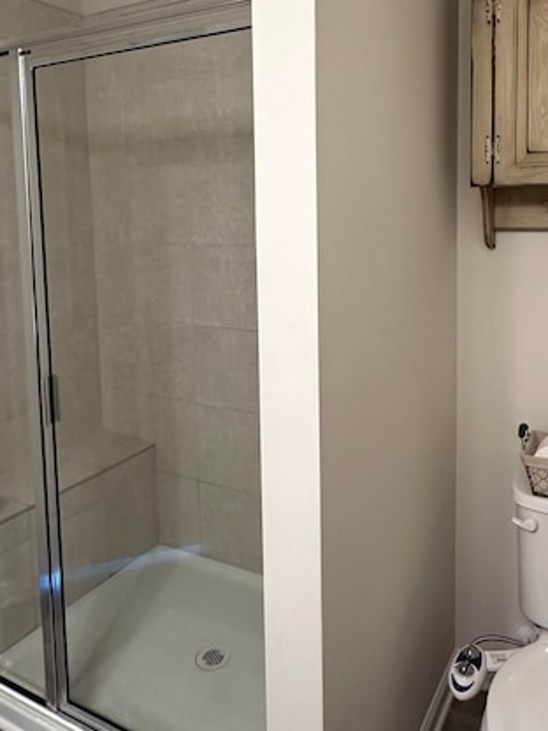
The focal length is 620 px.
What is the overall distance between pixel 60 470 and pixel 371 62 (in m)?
1.68

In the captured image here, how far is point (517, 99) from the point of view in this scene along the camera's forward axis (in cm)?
139

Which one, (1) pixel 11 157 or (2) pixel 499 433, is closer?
(2) pixel 499 433

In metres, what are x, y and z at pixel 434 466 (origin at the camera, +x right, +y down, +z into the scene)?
(0.45, 0.26, 1.72)

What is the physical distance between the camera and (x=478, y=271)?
1741mm

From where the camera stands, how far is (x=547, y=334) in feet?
5.52

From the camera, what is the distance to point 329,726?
121 centimetres

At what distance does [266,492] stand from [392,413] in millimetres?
378

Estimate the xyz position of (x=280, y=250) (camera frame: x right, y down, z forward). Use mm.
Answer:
(13, -195, 1000)

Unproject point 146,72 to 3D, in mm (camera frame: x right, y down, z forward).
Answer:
(-474, -1109, 2235)

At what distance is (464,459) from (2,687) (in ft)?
5.07

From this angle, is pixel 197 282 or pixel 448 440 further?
pixel 197 282

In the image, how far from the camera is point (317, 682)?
1.17 meters

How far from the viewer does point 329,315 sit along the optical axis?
1.04 metres

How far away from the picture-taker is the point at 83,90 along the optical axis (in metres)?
2.34

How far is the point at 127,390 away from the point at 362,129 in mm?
1784

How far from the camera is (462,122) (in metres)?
1.67

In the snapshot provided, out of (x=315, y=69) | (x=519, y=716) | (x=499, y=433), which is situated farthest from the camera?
(x=499, y=433)

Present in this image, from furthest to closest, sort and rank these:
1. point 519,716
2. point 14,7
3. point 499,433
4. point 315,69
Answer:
point 14,7, point 499,433, point 519,716, point 315,69

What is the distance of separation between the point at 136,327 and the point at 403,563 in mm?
1476

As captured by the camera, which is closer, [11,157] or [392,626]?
[392,626]

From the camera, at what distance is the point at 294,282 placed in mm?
1002

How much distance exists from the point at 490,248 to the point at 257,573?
1474mm
